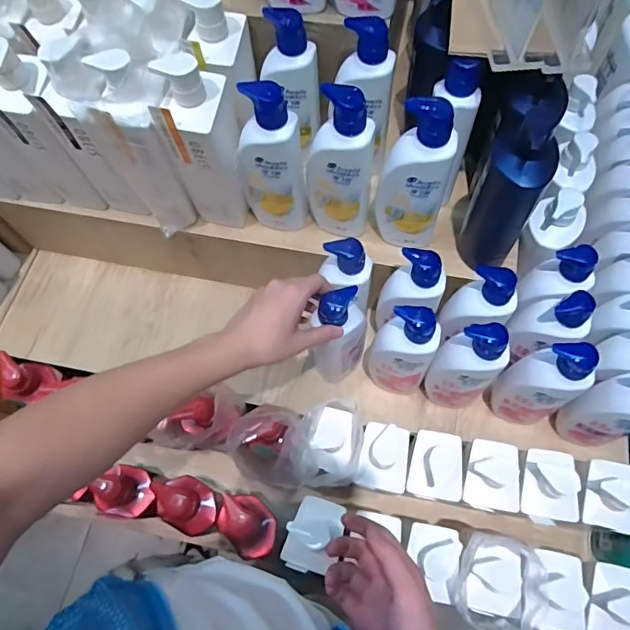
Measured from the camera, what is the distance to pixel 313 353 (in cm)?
77.8

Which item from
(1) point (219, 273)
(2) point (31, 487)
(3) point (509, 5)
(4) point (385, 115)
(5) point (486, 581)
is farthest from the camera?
(1) point (219, 273)

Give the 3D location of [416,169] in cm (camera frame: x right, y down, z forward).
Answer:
(11.4, -16.2, 55.0)

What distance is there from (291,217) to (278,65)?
0.616 ft

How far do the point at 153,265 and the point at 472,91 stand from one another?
0.565 m

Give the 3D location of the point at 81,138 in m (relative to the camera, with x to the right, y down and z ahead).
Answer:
(-0.280, -0.211, 0.592)

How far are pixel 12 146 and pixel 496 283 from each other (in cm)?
63.1

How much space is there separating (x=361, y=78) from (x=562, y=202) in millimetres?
293

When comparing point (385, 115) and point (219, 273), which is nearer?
point (385, 115)

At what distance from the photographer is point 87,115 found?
1.777 feet

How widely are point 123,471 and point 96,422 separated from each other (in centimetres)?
30.2

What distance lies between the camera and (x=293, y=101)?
642mm

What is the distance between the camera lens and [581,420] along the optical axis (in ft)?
2.086

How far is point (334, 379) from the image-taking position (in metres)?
0.768

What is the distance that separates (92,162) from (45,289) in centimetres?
32.7

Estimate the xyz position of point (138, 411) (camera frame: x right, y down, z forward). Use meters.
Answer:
(-0.150, 0.082, 0.419)

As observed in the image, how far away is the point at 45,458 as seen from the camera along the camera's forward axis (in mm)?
365

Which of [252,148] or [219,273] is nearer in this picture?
[252,148]

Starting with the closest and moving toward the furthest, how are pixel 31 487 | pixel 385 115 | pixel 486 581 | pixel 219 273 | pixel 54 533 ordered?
pixel 31 487, pixel 486 581, pixel 385 115, pixel 219 273, pixel 54 533

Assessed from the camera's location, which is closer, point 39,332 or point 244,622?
point 244,622

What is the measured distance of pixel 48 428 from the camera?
14.78 inches

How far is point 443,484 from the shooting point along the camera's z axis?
623 mm

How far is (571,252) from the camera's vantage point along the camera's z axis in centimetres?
59.3
